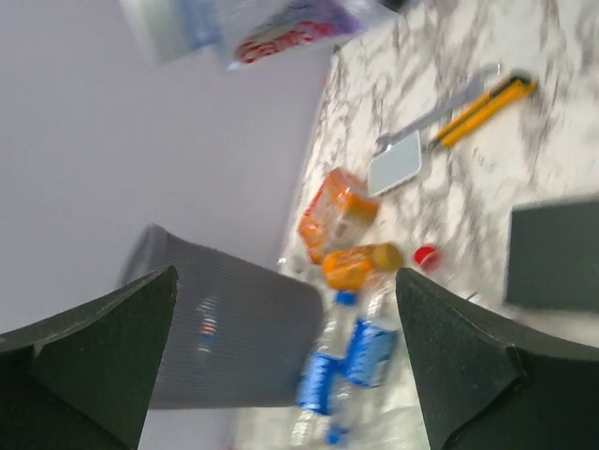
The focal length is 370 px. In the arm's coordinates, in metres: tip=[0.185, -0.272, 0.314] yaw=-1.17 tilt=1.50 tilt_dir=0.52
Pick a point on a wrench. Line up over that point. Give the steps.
Wrench: at (473, 91)
Where the gripper would land: right of the image
Error right in the image ≈ -0.032 m
Error up in the image ≈ 0.342 m
Image right, in the arm's axes = (cos(yaw), sin(yaw)) = (cos(-1.17), sin(-1.17)) = (0.390, -0.921)
Image up, in the arm's axes = (-sin(yaw), cos(yaw)) = (0.921, 0.390)
Move = error right × image right + error up × image up = -0.032 × (0.390, -0.921) + 0.342 × (0.921, 0.390) = (0.303, 0.163) m
Target = tip + move = (0.185, -0.272) + (0.303, 0.163) = (0.488, -0.109) m
Length of the move = √(0.303² + 0.163²) = 0.344 m
Lined up before moving (within 0.02 m)? 0.344 ≥ 0.02, so no
